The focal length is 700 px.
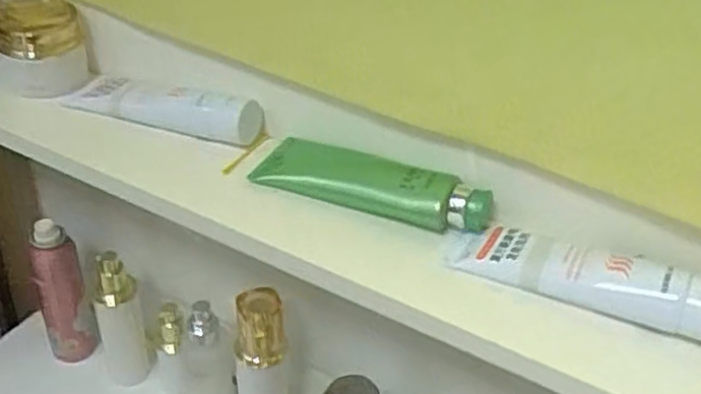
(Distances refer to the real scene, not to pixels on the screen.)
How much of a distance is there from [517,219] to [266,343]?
23.7cm

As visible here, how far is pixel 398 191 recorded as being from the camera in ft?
1.446

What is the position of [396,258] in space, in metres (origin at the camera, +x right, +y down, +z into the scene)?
(0.028, 0.038, 0.430)

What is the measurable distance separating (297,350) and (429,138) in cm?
28.1

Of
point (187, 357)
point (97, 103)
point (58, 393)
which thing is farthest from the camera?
point (58, 393)

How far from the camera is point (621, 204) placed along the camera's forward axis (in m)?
0.407

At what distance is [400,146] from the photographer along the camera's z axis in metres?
0.473

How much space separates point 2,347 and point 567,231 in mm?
587

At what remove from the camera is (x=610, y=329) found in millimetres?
387

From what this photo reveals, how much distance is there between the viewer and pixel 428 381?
602 millimetres

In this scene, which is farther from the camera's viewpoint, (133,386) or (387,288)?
(133,386)

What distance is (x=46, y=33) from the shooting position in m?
0.530

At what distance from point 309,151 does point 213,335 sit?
0.216 m

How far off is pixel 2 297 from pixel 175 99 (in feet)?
1.337

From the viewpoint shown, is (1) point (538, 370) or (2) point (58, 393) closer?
(1) point (538, 370)

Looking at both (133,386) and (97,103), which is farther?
(133,386)

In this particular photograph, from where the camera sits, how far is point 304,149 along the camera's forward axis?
0.496m

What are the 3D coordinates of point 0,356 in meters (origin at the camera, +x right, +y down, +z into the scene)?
(-0.358, 0.164, 0.718)

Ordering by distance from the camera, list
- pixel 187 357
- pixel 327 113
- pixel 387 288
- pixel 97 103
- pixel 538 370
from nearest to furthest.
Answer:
pixel 538 370
pixel 387 288
pixel 327 113
pixel 97 103
pixel 187 357

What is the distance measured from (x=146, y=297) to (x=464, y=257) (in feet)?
1.424

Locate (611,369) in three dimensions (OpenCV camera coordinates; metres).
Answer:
(0.145, 0.096, 0.390)

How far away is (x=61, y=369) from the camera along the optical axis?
71.9 cm

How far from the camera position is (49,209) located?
71.5cm
